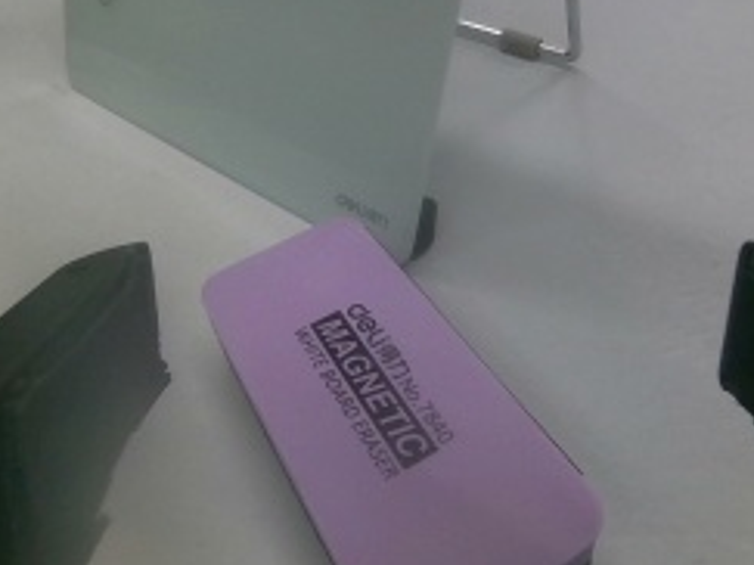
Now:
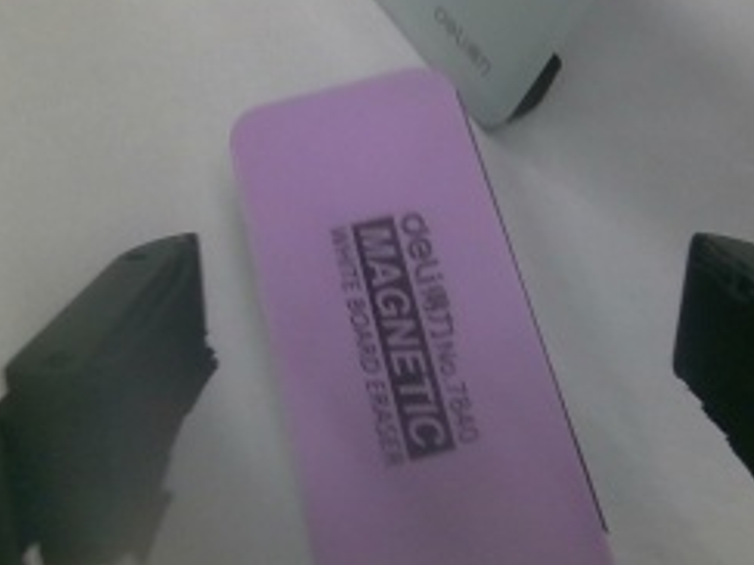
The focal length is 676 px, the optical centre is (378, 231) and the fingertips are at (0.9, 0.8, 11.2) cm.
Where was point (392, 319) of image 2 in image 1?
[360, 376]
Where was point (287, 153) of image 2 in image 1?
[248, 294]
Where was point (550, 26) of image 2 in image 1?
[415, 175]
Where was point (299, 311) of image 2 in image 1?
[283, 389]
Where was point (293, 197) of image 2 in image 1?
[260, 319]
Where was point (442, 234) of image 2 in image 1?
[382, 312]
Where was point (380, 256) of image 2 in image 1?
[337, 338]
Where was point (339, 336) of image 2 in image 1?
[321, 399]
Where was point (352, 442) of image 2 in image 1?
[352, 471]
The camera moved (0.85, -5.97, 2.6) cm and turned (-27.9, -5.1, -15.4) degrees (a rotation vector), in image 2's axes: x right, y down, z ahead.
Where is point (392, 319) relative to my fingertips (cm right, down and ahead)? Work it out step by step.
Match in image 1: (360, 376)
Lens distortion: small
Corrected for the turn = (360, 376) rotated by (27.9, 5.1, 15.4) degrees = (428, 42)
Shift in y = 42 - 319 = -277 px
Pixels from centre = 42 - 231 = -189 px
Depth = (focal length * move down - pixels from centre * move ahead) / shift = (676 * (-5.97) - (-189) * 2.6) / (-277) = (-4035.72 - (-491.4)) / (-277) = -3544.32 / (-277) = 12.8 cm
Right of the camera = (x - centre x) * depth / focal length = (392 - 378) * 12.8 / 676 = 0.3 cm
Down from the camera = (y - centre y) * depth / focal length = (319 - 231) * 12.8 / 676 = 1.7 cm
Offset = (right, down, depth) - fingertips = (0.3, 1.7, 12.8) - (0.9, 0.8, 11.2) = (-0.6, 0.9, 1.6) cm
Between the fingers? maybe
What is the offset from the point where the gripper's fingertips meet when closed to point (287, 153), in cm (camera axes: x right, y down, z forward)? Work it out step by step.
Match in image 1: (248, 294)
Lens distortion: small
Corrected for the turn = (248, 294) rotated by (27.9, 5.1, 15.4) degrees = (335, -78)
Shift in y = -78 - 153 = -231 px
Pixels from centre = -78 - 231 = -309 px
Depth = (focal length * move down - pixels from centre * move ahead) / shift = (676 * (-5.97) - (-309) * 2.6) / (-231) = (-4035.72 - (-803.4)) / (-231) = -3232.32 / (-231) = 14.0 cm
Right of the camera = (x - centre x) * depth / focal length = (287 - 378) * 14.0 / 676 = -1.9 cm
Down from the camera = (y - centre y) * depth / focal length = (153 - 231) * 14.0 / 676 = -1.6 cm
Offset = (right, down, depth) - fingertips = (-1.9, -1.6, 14.0) - (0.9, 0.8, 11.2) = (-2.8, -2.4, 2.8) cm
Between the fingers? no
